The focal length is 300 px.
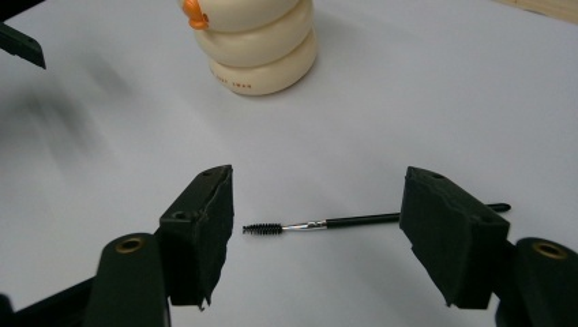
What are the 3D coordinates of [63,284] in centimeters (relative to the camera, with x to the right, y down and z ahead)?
(-16.5, 8.9, 21.6)

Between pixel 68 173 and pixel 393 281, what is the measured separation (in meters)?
0.288

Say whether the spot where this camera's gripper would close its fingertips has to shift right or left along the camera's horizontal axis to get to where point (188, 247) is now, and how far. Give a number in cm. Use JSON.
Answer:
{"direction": "left", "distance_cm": 3.2}

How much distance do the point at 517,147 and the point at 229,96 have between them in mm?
232

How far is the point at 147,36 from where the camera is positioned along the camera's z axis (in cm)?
36.2

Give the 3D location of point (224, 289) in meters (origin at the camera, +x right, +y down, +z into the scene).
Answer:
(-0.042, 0.082, 0.191)

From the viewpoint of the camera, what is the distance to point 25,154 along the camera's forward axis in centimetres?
29.5

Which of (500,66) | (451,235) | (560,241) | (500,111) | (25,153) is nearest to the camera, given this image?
(451,235)

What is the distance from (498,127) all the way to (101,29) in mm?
463

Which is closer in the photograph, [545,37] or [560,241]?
[560,241]

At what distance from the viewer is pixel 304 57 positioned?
0.251 m

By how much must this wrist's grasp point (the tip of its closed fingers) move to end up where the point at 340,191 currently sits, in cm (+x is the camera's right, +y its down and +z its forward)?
(2.8, 1.3, 9.8)

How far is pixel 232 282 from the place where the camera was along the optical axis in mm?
193

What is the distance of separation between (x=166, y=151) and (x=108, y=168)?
0.057 m

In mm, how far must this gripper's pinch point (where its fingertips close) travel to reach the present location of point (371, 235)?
98

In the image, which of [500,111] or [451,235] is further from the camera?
[500,111]

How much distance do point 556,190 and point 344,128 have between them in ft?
0.461

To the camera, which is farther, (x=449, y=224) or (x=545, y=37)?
(x=545, y=37)

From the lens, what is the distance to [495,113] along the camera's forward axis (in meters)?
0.217

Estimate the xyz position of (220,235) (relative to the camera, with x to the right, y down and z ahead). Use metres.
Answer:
(-0.019, 0.020, 0.084)

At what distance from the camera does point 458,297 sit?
0.071 metres

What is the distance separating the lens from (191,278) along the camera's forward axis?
7.0cm

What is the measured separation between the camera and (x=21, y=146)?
0.303 meters

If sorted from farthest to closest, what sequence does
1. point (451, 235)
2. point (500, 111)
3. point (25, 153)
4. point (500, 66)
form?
point (25, 153) > point (500, 66) > point (500, 111) > point (451, 235)

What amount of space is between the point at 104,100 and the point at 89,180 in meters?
0.100

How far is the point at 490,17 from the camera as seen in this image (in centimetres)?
26.6

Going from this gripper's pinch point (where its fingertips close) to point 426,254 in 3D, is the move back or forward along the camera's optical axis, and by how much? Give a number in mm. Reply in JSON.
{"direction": "back", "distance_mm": 28}
